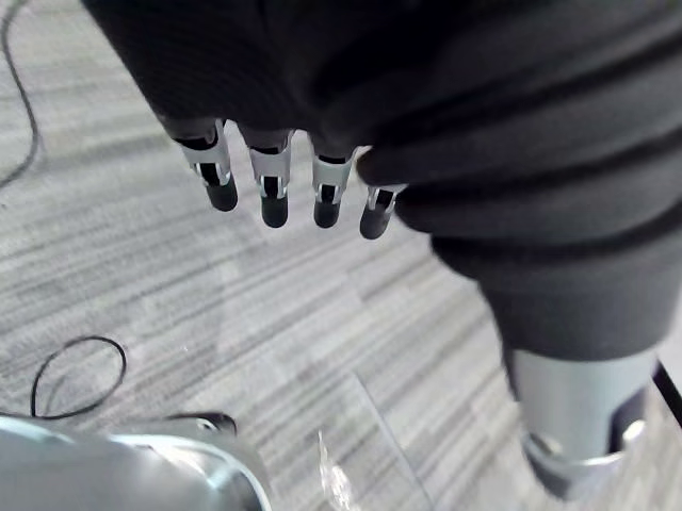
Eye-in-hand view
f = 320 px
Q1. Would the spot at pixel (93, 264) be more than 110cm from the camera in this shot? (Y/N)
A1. N

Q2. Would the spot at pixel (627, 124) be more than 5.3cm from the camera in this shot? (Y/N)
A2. Y

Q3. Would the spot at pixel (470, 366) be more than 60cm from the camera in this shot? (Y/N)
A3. Y

